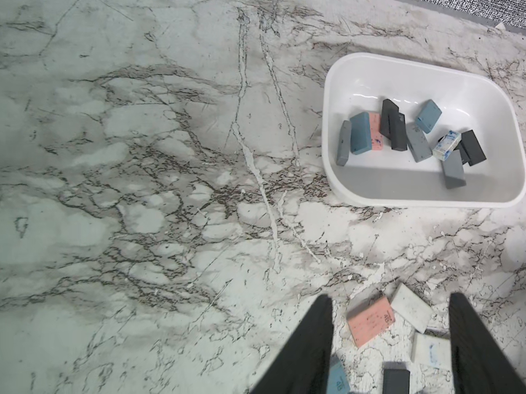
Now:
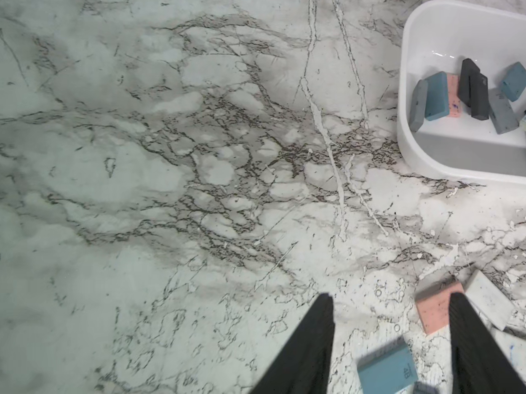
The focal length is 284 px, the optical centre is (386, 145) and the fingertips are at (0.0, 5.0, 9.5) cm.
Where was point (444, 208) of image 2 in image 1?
[371, 232]
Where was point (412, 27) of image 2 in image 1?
[333, 77]
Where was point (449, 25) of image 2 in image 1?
[369, 73]
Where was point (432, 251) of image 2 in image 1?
[361, 272]
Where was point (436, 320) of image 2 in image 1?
[365, 333]
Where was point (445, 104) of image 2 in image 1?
[368, 139]
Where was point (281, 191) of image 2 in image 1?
[214, 233]
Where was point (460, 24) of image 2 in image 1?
[378, 72]
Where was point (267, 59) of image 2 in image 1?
[197, 106]
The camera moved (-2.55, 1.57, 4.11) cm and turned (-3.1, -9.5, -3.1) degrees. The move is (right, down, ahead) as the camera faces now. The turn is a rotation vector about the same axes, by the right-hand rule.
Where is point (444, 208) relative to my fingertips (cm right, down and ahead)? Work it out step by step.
In image 1: (371, 232)
Lens distortion: small
Without the rotation = (371, 232) rotated by (3.1, 9.5, 3.1) degrees = (414, 216)
Shift in x = 414 - 444 = -30 px
Pixels from centre = 414 - 386 = 28 px
Depth = (focal length * move right - pixels from centre * move ahead) / shift = (284 * (-2.55) - 28 * 4.11) / (-30) = (-724.2 - 115.08) / (-30) = -839.28 / (-30) = 28.0 cm
Right of the camera ≈ 5.8 cm
Down from the camera ≈ 5.8 cm
From the fingertips = (right, down, depth) - fingertips = (5.8, 5.8, 28.0) - (0.0, 5.0, 9.5) = (5.8, 0.8, 18.5) cm
Between the fingers? no
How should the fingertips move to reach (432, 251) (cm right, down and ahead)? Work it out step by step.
In image 1: (361, 272)
Lens distortion: small
Without the rotation = (361, 272) rotated by (3.1, 9.5, 3.1) degrees = (402, 253)
Shift in x = 402 - 432 = -30 px
Pixels from centre = 402 - 386 = 16 px
Depth = (focal length * move right - pixels from centre * move ahead) / shift = (284 * (-2.55) - 16 * 4.11) / (-30) = (-724.2 - 65.76) / (-30) = -789.96 / (-30) = 26.3 cm
Right of the camera ≈ 4.3 cm
Down from the camera ≈ 9.2 cm
From the fingertips = (right, down, depth) - fingertips = (4.3, 9.2, 26.3) - (0.0, 5.0, 9.5) = (4.3, 4.2, 16.8) cm
Between the fingers? no
